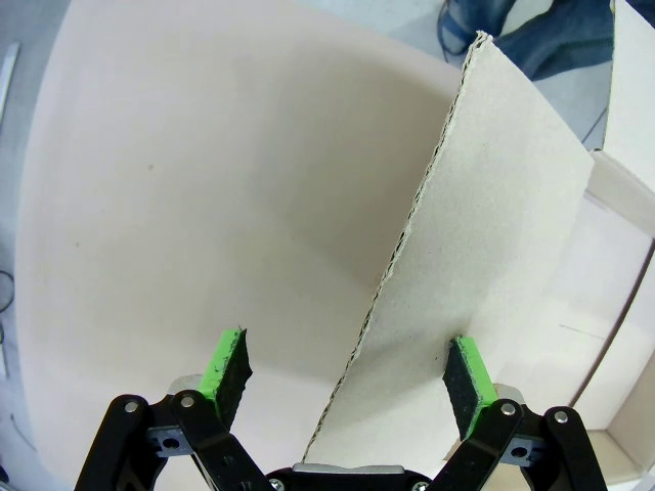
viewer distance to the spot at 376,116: 249 mm
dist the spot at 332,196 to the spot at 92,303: 226 mm
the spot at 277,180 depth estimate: 259 mm
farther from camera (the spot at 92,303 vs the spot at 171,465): The spot at 171,465
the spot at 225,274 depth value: 277 mm
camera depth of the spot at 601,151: 155 mm
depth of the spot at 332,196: 265 mm
